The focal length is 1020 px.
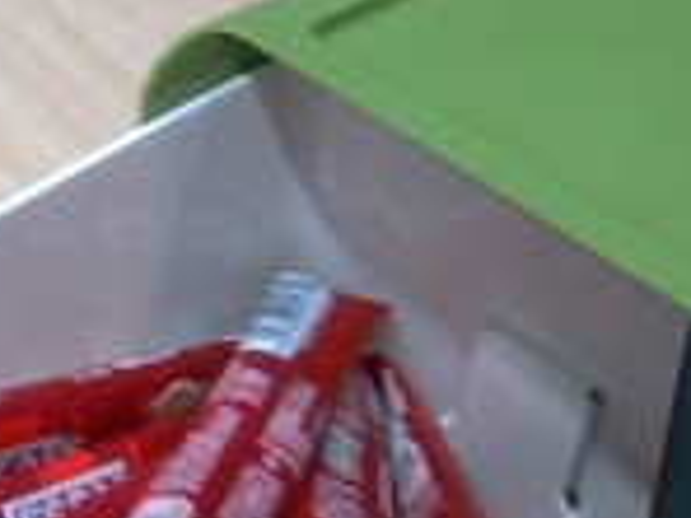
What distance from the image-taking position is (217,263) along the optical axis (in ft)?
0.71

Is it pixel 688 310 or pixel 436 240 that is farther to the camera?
pixel 436 240

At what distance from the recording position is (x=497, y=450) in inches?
8.70

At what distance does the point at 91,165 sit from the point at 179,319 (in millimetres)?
50

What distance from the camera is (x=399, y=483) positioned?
196 millimetres

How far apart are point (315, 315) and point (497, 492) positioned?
5.7 cm

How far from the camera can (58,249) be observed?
0.590 feet

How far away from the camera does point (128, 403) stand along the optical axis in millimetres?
197

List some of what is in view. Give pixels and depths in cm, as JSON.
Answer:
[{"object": "white box wall", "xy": [114, 273], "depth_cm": 19.4}]

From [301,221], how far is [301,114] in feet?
0.10

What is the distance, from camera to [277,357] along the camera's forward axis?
0.20 m

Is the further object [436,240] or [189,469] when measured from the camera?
[436,240]

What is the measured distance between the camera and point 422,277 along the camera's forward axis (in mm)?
218

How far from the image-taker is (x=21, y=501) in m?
0.16

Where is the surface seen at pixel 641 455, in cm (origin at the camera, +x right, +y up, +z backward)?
(5.5, -3.7, -20.1)

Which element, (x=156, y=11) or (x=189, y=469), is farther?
(x=156, y=11)

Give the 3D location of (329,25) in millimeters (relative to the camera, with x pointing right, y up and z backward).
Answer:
(-4, 43, -193)

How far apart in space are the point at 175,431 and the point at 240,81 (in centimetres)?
6.9
